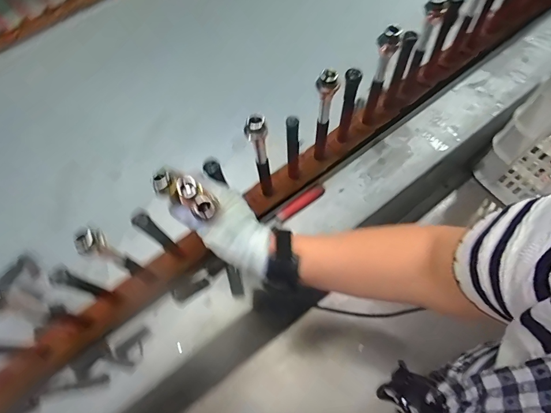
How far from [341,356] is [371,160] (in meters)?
0.37

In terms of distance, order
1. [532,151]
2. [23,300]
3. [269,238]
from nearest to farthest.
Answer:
[269,238] → [23,300] → [532,151]

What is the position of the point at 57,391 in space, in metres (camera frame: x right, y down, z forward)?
(-0.292, 0.249, 0.481)

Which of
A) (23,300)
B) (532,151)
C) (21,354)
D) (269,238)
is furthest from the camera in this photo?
(532,151)

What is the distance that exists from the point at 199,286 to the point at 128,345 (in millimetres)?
124

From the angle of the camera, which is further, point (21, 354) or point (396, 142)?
point (396, 142)

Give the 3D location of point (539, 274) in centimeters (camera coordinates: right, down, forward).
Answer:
(16.5, 4.2, 21.8)

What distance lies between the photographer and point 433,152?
0.59 metres

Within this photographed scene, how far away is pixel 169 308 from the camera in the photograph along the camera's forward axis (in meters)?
0.51

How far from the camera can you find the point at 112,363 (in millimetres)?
488

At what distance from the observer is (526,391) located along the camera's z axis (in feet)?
0.68

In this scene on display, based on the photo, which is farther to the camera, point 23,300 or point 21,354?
point 23,300

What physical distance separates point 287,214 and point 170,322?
0.23 metres

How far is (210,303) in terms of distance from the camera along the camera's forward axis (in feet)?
1.66

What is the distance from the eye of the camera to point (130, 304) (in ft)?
1.67

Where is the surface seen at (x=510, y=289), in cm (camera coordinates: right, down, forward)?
(16.5, 5.8, 24.4)

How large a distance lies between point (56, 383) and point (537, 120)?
818 mm

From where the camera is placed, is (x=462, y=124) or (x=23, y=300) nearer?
(x=23, y=300)

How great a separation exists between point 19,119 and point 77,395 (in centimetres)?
60.9

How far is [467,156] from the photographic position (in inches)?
28.98

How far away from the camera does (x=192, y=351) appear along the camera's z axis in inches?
19.37

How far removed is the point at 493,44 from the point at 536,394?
27.62 inches

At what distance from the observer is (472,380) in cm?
24.4
